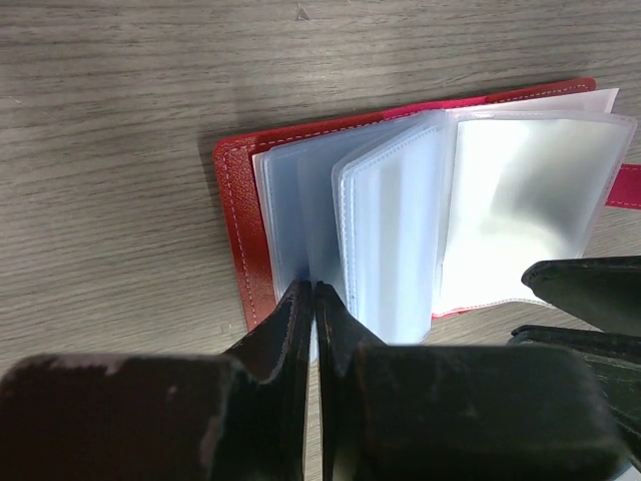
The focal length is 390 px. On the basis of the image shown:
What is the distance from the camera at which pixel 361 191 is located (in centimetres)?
11.8

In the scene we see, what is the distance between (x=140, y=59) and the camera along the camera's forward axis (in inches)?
4.13

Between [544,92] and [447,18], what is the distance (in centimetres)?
5.5

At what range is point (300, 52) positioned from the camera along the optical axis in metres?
0.119

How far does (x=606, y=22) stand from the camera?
0.156 meters

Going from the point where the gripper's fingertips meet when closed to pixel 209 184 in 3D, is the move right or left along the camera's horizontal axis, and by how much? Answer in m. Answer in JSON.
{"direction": "left", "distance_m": 0.033}

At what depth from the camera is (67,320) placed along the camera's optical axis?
12.9cm

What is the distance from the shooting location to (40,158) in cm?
10.6

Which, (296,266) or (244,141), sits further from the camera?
(296,266)

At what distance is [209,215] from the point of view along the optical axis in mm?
132

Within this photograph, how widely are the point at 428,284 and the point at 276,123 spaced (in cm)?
9.1

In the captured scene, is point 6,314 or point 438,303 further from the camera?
point 438,303

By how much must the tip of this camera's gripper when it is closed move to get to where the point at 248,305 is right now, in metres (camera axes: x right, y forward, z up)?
(-0.024, 0.001, -0.006)

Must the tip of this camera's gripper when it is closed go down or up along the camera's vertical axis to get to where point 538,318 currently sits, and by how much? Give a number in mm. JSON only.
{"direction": "down", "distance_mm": 28}

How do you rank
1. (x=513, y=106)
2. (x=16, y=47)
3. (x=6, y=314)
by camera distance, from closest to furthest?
(x=16, y=47) < (x=6, y=314) < (x=513, y=106)

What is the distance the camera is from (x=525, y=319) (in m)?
0.232

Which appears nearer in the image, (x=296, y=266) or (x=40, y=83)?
(x=40, y=83)

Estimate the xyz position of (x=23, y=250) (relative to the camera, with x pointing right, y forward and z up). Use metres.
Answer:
(-0.088, 0.115, -0.002)

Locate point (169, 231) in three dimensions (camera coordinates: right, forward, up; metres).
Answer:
(-0.050, 0.129, 0.004)

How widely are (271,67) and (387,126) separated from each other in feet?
0.143

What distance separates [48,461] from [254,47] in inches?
4.42

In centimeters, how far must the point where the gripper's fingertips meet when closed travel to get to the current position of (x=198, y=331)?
4.6

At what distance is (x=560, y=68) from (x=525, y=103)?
0.026 m

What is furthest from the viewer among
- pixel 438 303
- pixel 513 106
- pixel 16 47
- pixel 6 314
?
pixel 438 303

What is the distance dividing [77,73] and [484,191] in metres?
0.143

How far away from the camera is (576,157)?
0.149 m

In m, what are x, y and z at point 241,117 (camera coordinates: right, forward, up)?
(-0.025, 0.122, 0.039)
